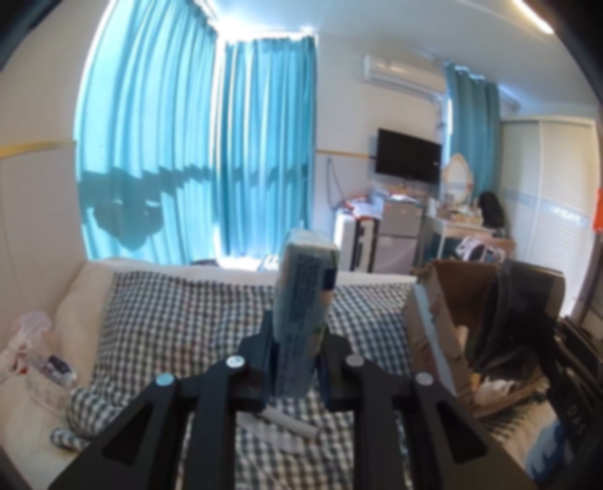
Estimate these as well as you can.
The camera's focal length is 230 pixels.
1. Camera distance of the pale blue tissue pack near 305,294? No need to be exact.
77 millimetres
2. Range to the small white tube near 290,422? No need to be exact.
290 millimetres
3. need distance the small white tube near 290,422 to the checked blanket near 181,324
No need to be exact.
279 millimetres
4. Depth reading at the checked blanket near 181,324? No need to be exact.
416 millimetres
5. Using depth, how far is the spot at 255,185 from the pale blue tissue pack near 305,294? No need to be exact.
2232 millimetres
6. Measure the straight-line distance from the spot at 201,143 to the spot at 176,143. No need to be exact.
541 millimetres
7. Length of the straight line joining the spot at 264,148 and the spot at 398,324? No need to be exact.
2035 millimetres
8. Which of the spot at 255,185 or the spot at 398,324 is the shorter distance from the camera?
the spot at 398,324
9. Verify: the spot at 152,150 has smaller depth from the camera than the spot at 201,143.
yes
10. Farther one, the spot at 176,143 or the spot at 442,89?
the spot at 442,89
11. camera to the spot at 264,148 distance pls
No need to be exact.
2019 millimetres
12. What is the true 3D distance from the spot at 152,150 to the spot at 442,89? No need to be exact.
2570 millimetres
